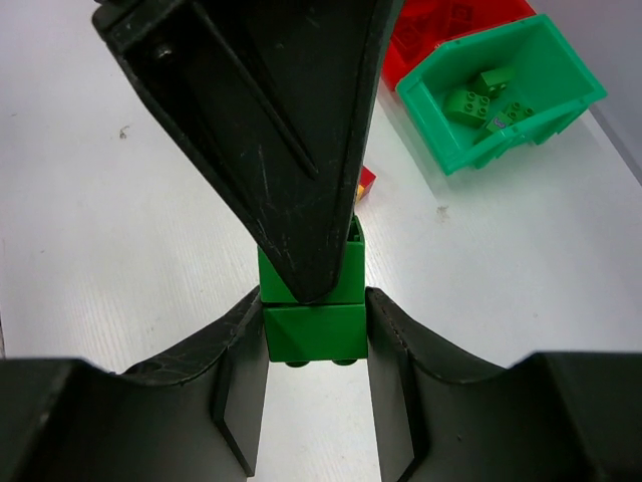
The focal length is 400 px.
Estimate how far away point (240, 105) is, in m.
0.10
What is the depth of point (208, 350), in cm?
8.5
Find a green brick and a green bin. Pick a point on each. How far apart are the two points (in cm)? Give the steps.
Green brick: pixel (328, 331), depth ≈ 12.3 cm
Green bin: pixel (552, 82), depth ≈ 44.0 cm
Gap in the image plane ≈ 33.2 cm
Depth gap = 44.0 − 12.3 = 31.7 cm
Total distance = √(gap in the image plane² + depth gap²) = √(33.2² + 31.7²) = 45.9 cm
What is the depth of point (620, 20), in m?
0.47
